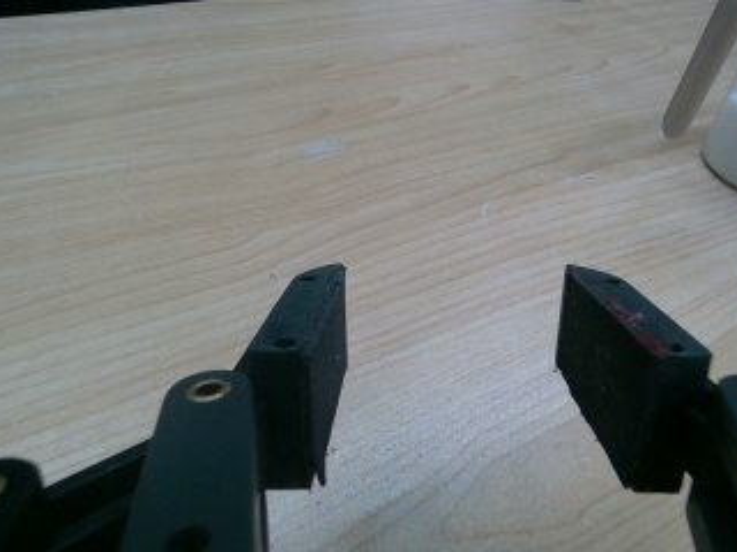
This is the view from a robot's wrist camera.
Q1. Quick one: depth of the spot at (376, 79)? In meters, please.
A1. About 0.32 meters.

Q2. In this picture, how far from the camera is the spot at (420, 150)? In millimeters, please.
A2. About 251 millimeters.

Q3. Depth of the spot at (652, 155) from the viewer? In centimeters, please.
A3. About 25 centimeters.

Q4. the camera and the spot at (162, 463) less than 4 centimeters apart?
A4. No.

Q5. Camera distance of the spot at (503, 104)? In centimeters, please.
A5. About 29 centimeters.

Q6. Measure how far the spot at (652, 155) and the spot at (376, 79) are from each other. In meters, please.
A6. About 0.17 meters.

